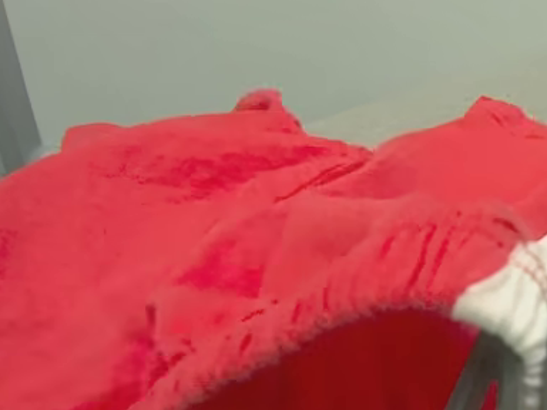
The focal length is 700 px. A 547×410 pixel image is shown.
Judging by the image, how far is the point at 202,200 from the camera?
0.302 meters

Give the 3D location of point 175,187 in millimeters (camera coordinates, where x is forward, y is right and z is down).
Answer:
(309, -36, -6)

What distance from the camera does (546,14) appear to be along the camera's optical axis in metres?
1.002

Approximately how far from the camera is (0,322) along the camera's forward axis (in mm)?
241

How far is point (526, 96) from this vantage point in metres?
0.442

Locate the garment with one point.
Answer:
(99,281)

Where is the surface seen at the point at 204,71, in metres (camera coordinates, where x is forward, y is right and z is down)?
(0.729, -0.058, -0.123)

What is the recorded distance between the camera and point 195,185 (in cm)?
31.3

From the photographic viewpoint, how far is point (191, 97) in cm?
73.2

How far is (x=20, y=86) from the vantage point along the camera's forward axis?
0.640 m

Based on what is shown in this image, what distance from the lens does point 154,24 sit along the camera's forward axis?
2.244 ft
